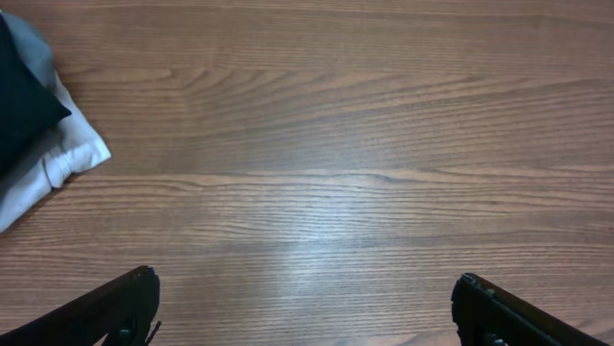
Operator: Assuming grippers parked at each side edge of the image and the closer one picks things up, will the right gripper pick up the black garment located at (33,111)?
Robot: No
Operator: After a pan to centre the black garment located at (33,111) that goes twice as far as needed, on which side of centre does the black garment located at (33,111) end up, left or right?
Robot: Right
